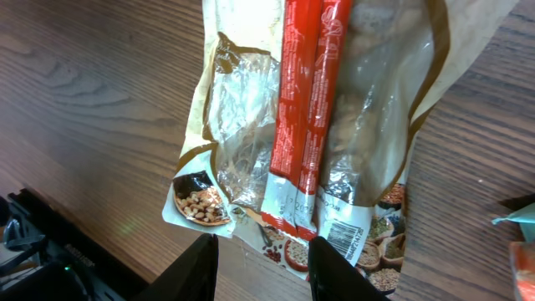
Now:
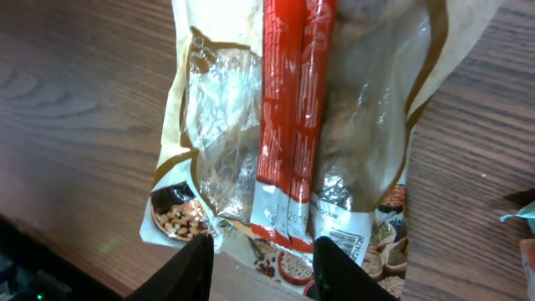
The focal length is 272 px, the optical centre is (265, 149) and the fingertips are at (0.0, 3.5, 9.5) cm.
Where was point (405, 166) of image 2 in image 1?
[406, 167]
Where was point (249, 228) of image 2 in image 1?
[260, 216]
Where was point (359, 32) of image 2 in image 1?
[368, 44]
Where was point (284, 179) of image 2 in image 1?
[294, 172]
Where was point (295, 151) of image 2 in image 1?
[305, 148]
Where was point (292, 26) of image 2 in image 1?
[308, 37]
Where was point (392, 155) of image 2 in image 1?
[393, 156]
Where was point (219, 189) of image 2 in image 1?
[235, 178]
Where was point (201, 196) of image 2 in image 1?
[219, 184]
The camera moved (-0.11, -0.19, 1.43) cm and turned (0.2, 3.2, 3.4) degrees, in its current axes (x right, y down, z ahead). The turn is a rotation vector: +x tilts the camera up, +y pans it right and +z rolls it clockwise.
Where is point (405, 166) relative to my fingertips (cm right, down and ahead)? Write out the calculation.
Same point in image 1: (406, 167)
Lens distortion: small
Corrected for the turn = (406, 167) rotated by (-0.2, -3.2, -3.4) degrees = (388, 160)
Disparity in x = 388 − 405 = -17 px
Pixels from centre = 388 − 265 = 123 px
Depth = (focal length × move right − pixels from centre × move ahead) ÷ disparity = (272 × (-0.11) − 123 × 1.43) ÷ (-17) = (-29.92 − 175.89) ÷ (-17) = -205.81 ÷ (-17) = 12.1 cm
Right of the camera = (x − centre x) × depth ÷ focal length = (405 − 265) × 12.1 ÷ 272 = 6.2 cm
Down from the camera = (y − centre y) × depth ÷ focal length = (166 − 149) × 12.1 ÷ 272 = 0.8 cm
Offset = (right, down, depth) − fingertips = (6.2, 0.8, 12.1) − (0.0, 3.5, 9.5) = (6.2, -2.7, 2.6) cm
Between the fingers? no
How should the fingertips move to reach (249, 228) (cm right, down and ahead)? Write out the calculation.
Same point in image 1: (260, 216)
Lens distortion: small
Corrected for the turn = (260, 216) rotated by (-0.2, -3.2, -3.4) degrees = (249, 218)
Disparity in y = 218 − 228 = -10 px
Pixels from centre = 218 − 149 = 69 px
Depth = (focal length × move down − pixels from centre × move ahead) ÷ disparity = (272 × (-0.19) − 69 × 1.43) ÷ (-10) = (-51.68 − 98.67) ÷ (-10) = -150.35 ÷ (-10) = 15.0 cm
Right of the camera = (x − centre x) × depth ÷ focal length = (249 − 265) × 15.0 ÷ 272 = -0.9 cm
Down from the camera = (y − centre y) × depth ÷ focal length = (228 − 149) × 15.0 ÷ 272 = 4.4 cm
Offset = (right, down, depth) − fingertips = (-0.9, 4.4, 15.0) − (0.0, 3.5, 9.5) = (-0.9, 0.9, 5.5) cm
Between the fingers? no
